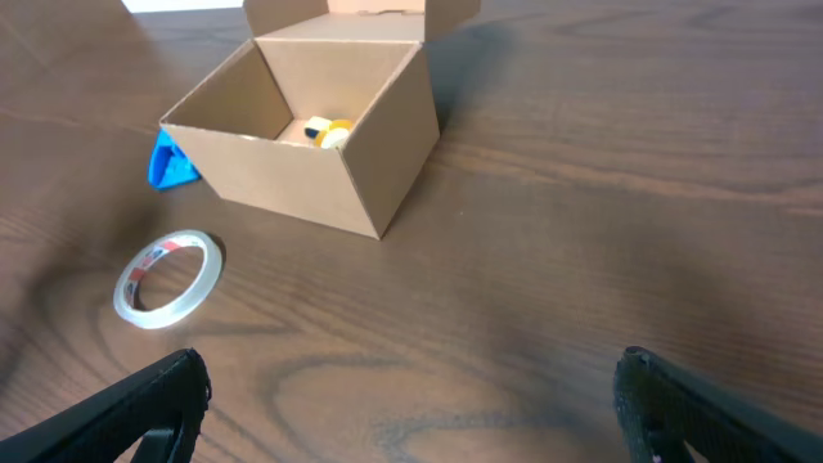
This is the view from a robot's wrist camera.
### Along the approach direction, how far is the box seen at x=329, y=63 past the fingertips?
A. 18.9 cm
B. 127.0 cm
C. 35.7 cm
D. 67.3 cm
C. 35.7 cm

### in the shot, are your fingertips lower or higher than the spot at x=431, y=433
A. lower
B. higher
B. higher

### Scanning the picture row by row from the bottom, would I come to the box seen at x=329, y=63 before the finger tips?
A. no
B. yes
A. no

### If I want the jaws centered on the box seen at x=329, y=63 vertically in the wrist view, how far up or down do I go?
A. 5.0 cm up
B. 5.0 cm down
A. 5.0 cm up

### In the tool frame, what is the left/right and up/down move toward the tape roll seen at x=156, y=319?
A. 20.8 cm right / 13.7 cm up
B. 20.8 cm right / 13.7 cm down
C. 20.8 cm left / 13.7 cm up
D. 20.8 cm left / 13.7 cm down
D. 20.8 cm left / 13.7 cm down

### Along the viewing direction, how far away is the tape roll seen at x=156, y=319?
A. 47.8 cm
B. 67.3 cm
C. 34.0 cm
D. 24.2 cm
C. 34.0 cm

